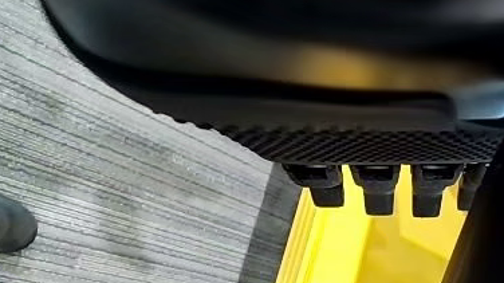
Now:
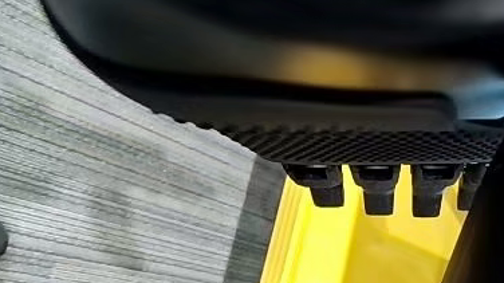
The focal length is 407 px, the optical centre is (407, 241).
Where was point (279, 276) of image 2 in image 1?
[295, 275]
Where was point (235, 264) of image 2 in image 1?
[251, 262]
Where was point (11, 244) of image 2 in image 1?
[40, 234]
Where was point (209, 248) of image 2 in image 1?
[228, 246]
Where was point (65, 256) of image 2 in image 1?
[90, 248]
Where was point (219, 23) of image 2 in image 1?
on the gripper
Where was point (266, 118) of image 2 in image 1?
on the gripper
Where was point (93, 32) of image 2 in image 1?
on the gripper
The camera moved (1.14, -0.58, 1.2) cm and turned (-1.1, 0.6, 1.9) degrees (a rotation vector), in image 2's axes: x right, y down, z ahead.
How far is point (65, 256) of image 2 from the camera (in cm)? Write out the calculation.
Same point in image 1: (90, 248)
Lens distortion: small
Without the rotation = (90, 248) rotated by (1.1, -0.6, -1.9) degrees = (84, 251)
Disparity in x = 84 − 65 = 19 px
Pixels from centre = 84 − 407 = -323 px
Depth = (focal length × move right − pixels from centre × move ahead) ÷ disparity = (407 × 1.14 − (-323) × 1.2) ÷ 19 = (463.98 − (-387.6)) ÷ 19 = 851.58 ÷ 19 = 44.8 cm
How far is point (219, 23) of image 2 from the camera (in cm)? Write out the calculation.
Same point in image 1: it moves with the camera, so can't triangulate
Estimated depth ≈ 4.5 cm
